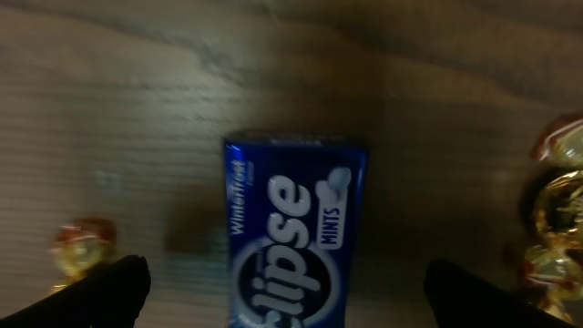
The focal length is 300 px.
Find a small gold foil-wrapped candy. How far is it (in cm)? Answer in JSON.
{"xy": [84, 245], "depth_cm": 10.2}
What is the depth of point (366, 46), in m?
0.090
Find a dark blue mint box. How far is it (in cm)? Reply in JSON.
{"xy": [294, 173], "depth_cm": 7.5}
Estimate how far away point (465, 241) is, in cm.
10.5
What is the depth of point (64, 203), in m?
0.105
